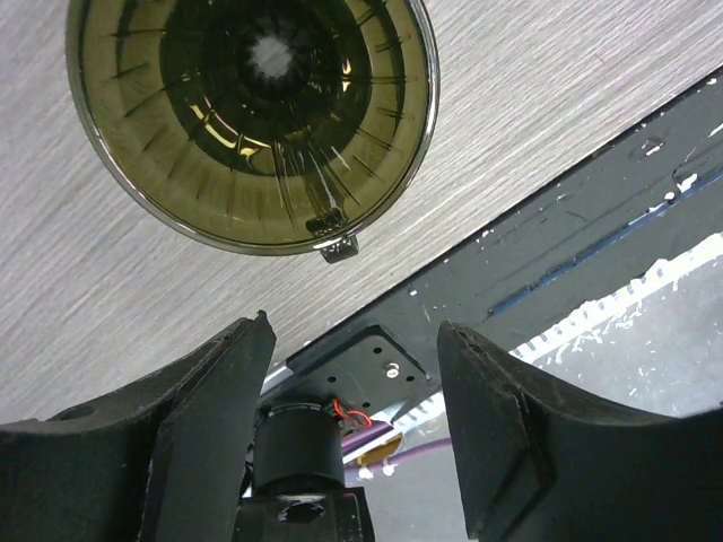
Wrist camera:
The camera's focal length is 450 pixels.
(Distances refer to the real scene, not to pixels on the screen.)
Euclidean the spot at 389,98–the spot at 171,332	20.6 centimeters
the spot at 654,78 distance to camera	22.4 centimeters
closer: the spot at 20,230 or the spot at 389,98	the spot at 389,98
larger camera distance the spot at 171,332 or the spot at 649,420	the spot at 171,332
depth of the spot at 521,85	21.7 centimeters
